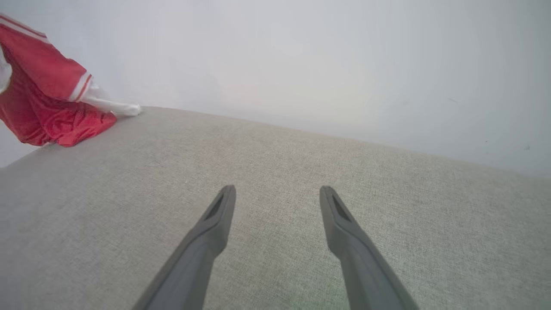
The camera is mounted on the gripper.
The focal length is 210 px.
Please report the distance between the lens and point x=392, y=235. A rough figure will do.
Roughly 19 centimetres.
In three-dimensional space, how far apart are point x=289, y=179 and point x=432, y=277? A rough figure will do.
Roughly 15 centimetres.
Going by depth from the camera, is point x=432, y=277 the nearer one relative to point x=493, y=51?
Yes.
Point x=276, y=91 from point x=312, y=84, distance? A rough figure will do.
Roughly 9 centimetres.
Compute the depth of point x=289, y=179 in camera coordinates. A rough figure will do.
Roughly 25 centimetres.
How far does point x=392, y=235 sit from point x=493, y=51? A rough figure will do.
Roughly 34 centimetres.
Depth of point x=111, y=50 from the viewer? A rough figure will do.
Roughly 66 centimetres.
